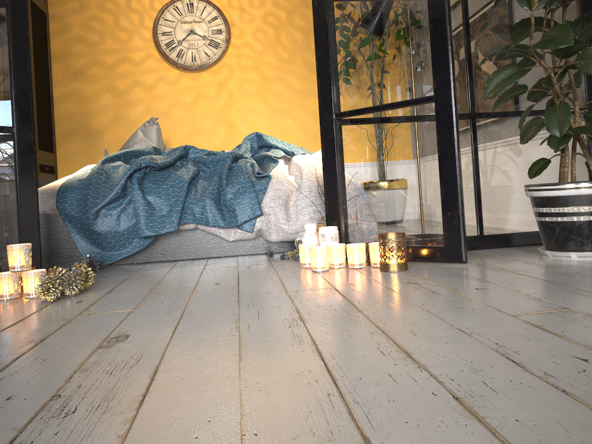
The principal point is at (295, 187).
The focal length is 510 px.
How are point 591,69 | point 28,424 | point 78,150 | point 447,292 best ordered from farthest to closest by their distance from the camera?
point 78,150
point 591,69
point 447,292
point 28,424

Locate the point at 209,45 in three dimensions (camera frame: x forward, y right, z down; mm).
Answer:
(4901, -828, -1357)

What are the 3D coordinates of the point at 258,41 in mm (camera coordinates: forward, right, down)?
(5003, -370, -1425)

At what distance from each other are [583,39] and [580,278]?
3.88 feet

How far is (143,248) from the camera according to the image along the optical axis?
2732 mm

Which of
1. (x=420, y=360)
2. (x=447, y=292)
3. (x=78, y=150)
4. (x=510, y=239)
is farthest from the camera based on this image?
(x=78, y=150)

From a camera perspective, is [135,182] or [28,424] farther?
[135,182]

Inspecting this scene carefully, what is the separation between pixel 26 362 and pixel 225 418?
57 cm

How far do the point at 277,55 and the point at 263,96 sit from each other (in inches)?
17.0

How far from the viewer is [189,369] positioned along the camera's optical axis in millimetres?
956

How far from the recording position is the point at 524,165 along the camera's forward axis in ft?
8.10

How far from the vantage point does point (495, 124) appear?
2.45 m

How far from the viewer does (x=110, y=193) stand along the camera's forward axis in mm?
2582

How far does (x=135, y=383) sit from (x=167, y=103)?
4256 millimetres

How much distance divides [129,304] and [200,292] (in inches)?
9.2

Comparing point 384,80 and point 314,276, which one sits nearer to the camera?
point 314,276

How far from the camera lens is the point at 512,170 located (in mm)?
2460

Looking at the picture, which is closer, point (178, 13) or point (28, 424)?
point (28, 424)

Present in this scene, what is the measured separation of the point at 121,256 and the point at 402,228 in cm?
146

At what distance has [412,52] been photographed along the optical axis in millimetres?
2079

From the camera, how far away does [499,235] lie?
2431 mm

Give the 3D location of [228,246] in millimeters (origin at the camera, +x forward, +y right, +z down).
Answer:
(2785, -370, 324)

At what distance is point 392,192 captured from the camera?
7.06ft
